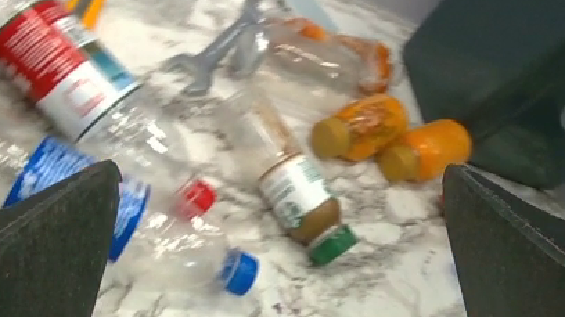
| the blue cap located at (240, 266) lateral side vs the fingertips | left |
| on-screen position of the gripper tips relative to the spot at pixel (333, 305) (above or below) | above |
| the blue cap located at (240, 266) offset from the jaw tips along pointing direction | 7.8 cm |
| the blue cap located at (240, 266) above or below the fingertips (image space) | below |
